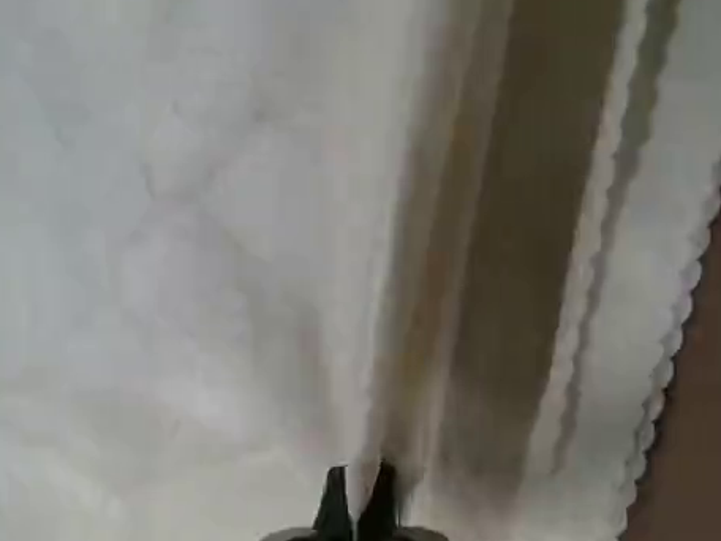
Which one is less deep in the scene, the spot at pixel x=705, y=514 or the spot at pixel x=177, y=519? Answer: The spot at pixel x=705, y=514
Which one is less deep in the scene, the spot at pixel x=103, y=113 or the spot at pixel x=285, y=212? Answer: The spot at pixel x=285, y=212
How much is the distance from the spot at pixel x=103, y=113 to the spot at pixel x=326, y=450? Answer: About 12.2 cm
How far are the spot at pixel x=155, y=51 and the spot at pixel x=705, y=514 from each other? Answer: About 18.3 cm
depth from camera for the spot at pixel x=155, y=51 Answer: About 18.0 cm
